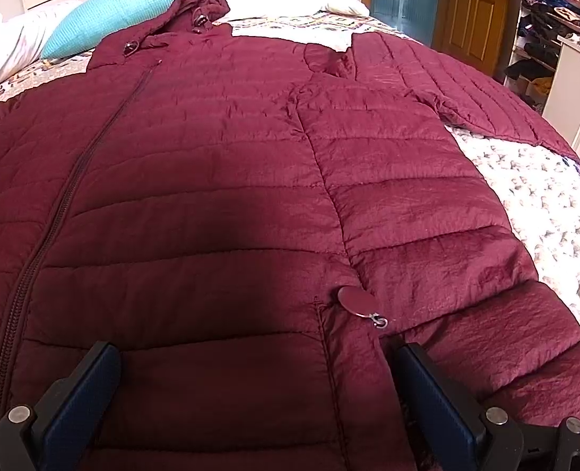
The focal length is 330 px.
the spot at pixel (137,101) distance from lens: 20.5 cm
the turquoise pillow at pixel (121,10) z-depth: 56.9 cm
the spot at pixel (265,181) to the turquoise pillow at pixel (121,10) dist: 78.0 cm
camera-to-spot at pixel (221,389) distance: 8.0 cm
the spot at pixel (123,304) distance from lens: 9.5 cm
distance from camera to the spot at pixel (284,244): 11.5 cm
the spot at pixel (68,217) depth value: 12.2 cm
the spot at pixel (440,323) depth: 10.2 cm
